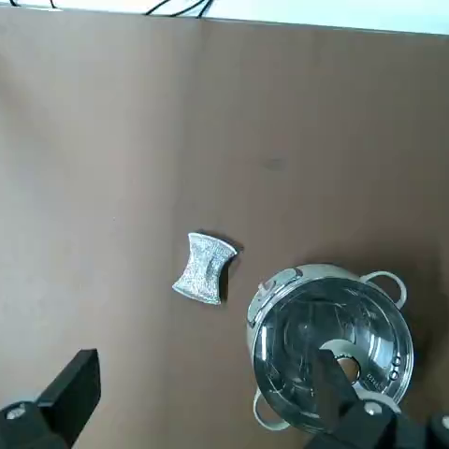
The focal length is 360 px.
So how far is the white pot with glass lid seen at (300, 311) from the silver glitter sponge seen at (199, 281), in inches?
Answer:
7.5
